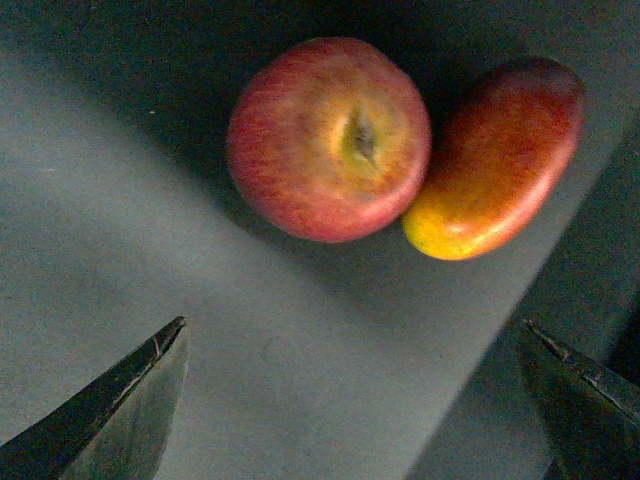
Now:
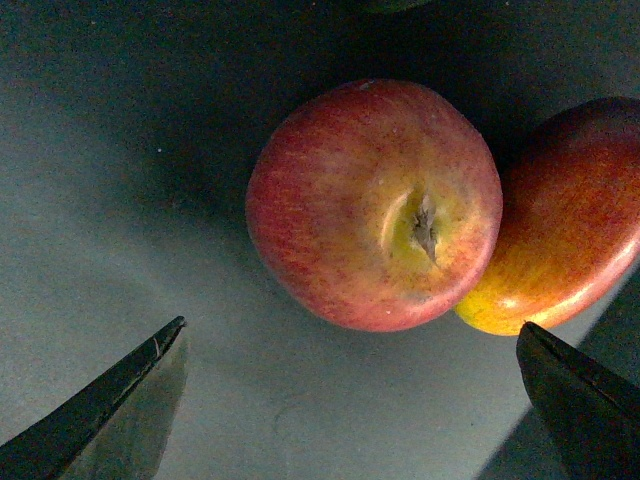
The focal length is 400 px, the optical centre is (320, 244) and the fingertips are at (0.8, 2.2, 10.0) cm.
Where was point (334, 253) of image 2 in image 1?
[296, 161]
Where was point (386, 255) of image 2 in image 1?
[336, 162]
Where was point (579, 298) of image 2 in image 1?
[509, 217]
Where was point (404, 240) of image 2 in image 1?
[349, 151]
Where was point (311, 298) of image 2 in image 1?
[281, 207]
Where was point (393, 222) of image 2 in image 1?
[339, 136]
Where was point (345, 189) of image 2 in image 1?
[300, 110]
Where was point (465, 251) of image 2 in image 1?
[399, 161]
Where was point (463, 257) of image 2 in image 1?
[398, 166]
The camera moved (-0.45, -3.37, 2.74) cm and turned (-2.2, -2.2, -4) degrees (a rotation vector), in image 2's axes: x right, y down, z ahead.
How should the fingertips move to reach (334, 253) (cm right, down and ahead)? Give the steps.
Match in image 1: (296, 161)
Lens distortion: small
With the camera's turn undone = (296, 161) rotated by (2.2, 2.2, 4) degrees = (318, 144)
Parallax in y = 144 - 253 = -109 px
Pixels from centre = 144 - 244 = -100 px
Depth = (focal length × move down - pixels from centre × move ahead) / parallax = (400 × (-3.37) - (-100) × 2.74) / (-109) = (-1348 - (-274)) / (-109) = -1074 / (-109) = 9.9 cm
Right of the camera = (x - centre x) × depth / focal length = (334 - 320) × 9.9 / 400 = 0.3 cm
Down from the camera = (y - centre y) × depth / focal length = (253 - 244) × 9.9 / 400 = 0.2 cm
Offset = (right, down, depth) - fingertips = (0.3, 0.2, 9.9) - (0.8, 2.2, 10.0) = (-0.5, -2.0, -0.1) cm
Between the fingers? no
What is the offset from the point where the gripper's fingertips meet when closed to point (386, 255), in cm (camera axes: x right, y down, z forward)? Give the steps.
Match in image 1: (336, 162)
Lens distortion: small
With the camera's turn undone = (336, 162) rotated by (2.2, 2.2, 4) degrees = (358, 148)
Parallax in y = 148 - 255 = -107 px
Pixels from centre = 148 - 244 = -96 px
Depth = (focal length × move down - pixels from centre × move ahead) / parallax = (400 × (-3.37) - (-96) × 2.74) / (-107) = (-1348 - (-263.04)) / (-107) = -1084.96 / (-107) = 10.1 cm
Right of the camera = (x - centre x) × depth / focal length = (386 - 320) × 10.1 / 400 = 1.7 cm
Down from the camera = (y - centre y) × depth / focal length = (255 - 244) × 10.1 / 400 = 0.3 cm
Offset = (right, down, depth) - fingertips = (1.7, 0.3, 10.1) - (0.8, 2.2, 10.0) = (0.9, -1.9, 0.1) cm
Between the fingers? maybe
